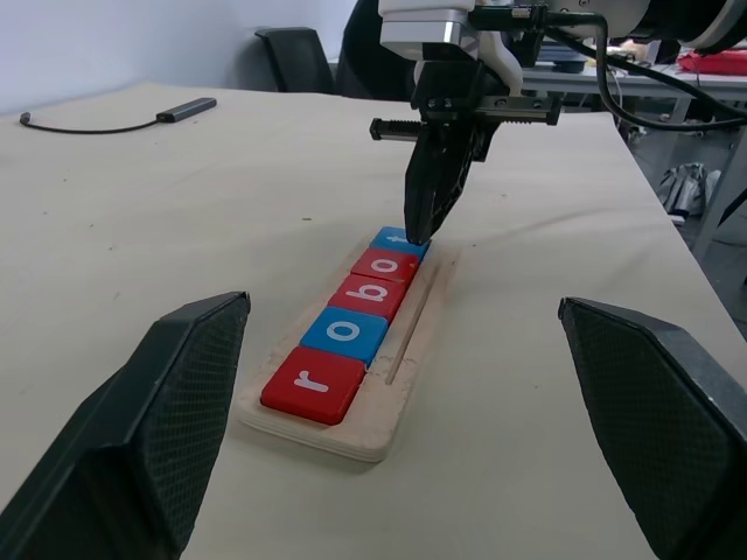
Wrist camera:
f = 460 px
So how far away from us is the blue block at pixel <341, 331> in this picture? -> It's roughly 21.8 cm from the lens.
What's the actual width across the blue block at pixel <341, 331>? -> It measures about 3.5 cm.
